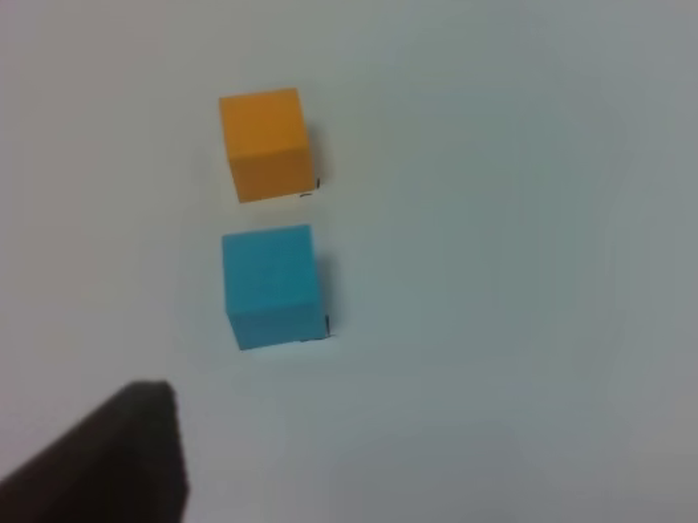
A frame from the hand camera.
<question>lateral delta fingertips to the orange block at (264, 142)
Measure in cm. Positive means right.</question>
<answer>-7</answer>
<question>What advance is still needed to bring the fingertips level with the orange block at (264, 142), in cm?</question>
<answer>29</answer>
